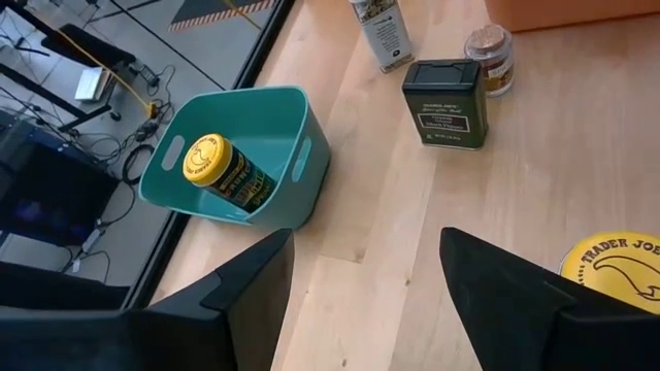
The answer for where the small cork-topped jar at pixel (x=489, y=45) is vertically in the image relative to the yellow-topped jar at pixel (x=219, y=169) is up.
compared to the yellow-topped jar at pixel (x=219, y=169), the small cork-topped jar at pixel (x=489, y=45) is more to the right in this shot.
